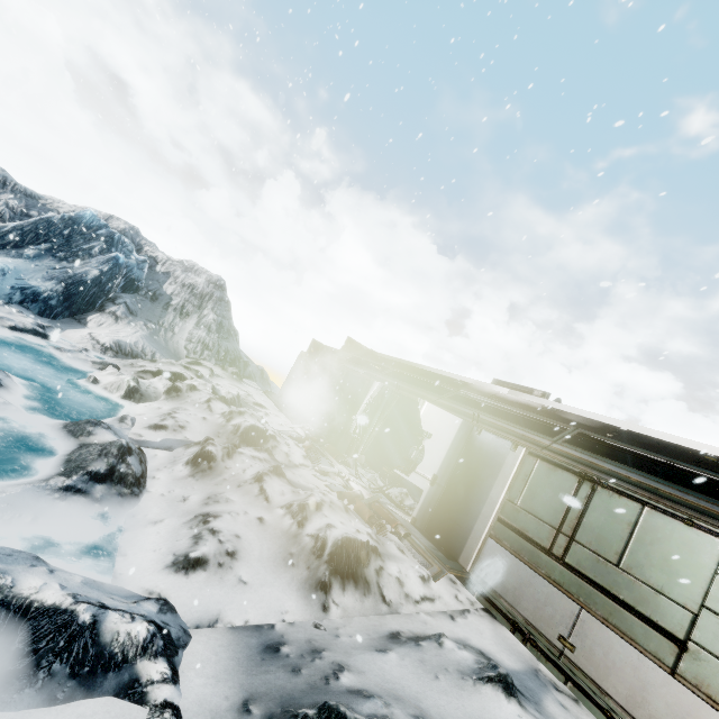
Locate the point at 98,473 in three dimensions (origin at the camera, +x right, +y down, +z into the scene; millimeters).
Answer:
(-4186, 1828, 5762)

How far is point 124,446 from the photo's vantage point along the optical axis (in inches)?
249

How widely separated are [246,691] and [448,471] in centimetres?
592

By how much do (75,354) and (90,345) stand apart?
210 cm

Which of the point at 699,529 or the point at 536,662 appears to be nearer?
the point at 699,529

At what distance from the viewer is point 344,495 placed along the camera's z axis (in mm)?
7824

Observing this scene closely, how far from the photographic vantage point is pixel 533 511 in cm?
650

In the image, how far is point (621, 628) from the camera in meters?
4.91

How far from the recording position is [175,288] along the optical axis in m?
20.6

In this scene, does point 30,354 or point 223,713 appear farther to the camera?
point 30,354

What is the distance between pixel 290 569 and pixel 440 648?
224cm

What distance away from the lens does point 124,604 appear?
12.5 ft

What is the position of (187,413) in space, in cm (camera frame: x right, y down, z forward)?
(-472, 149, 984)

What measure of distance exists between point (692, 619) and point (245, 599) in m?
5.60

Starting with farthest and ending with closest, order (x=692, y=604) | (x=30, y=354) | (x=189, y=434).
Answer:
(x=30, y=354)
(x=189, y=434)
(x=692, y=604)

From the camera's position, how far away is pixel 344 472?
379 inches

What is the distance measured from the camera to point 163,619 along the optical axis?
385 centimetres

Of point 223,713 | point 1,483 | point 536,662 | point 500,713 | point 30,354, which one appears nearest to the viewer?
point 223,713

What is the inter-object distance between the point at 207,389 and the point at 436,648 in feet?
33.9

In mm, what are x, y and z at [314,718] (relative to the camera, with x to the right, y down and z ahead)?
(-375, 2958, 2963)

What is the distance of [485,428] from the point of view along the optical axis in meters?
8.47

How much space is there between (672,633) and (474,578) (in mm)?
2935

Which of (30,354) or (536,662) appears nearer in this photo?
(536,662)
